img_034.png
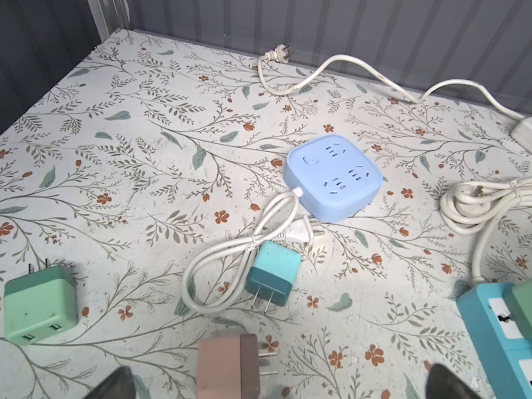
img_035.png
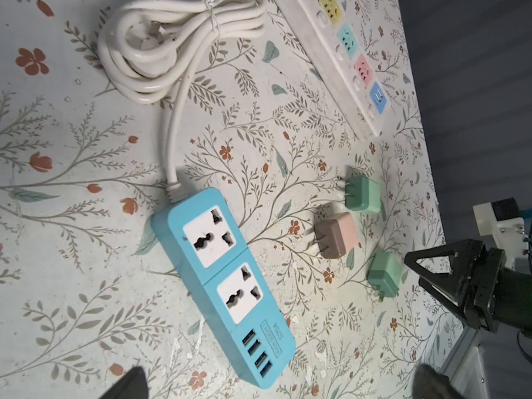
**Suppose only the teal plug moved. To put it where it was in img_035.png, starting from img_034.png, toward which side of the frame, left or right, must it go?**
Right.

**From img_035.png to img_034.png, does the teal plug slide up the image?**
No.

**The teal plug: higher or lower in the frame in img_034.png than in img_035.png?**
Lower.

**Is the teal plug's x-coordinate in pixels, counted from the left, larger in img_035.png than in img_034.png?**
Yes.

